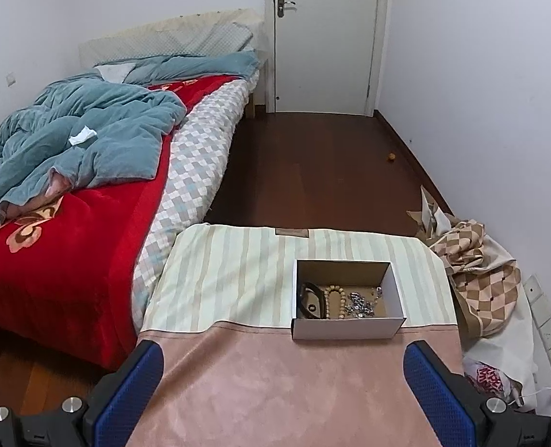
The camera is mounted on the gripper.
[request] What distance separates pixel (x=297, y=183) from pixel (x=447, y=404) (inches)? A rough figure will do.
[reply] Straight line: 62 inches.
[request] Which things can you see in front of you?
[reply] I can see a bed with a red cover and blue bedding, a cloth-covered surface, an open box of jewelry-like items, a checkered bag or cloth, and a white door.
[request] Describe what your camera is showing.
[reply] It shows a bedroom with an unmade bed on the left, a white door at the back, and an open box holding small items on a cloth-covered surface between two gripper fingers.
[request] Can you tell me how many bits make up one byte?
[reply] Eight bits.
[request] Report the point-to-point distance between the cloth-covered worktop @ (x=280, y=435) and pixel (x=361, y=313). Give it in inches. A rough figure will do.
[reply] Straight line: 10 inches.
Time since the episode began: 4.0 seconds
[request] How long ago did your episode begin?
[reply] The episode began 4.0 seconds ago.
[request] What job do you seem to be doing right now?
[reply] I seem to be about to handle the open box or the small jewelry-like items inside it.
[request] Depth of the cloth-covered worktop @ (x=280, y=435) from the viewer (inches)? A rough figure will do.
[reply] 13 inches from the camera.
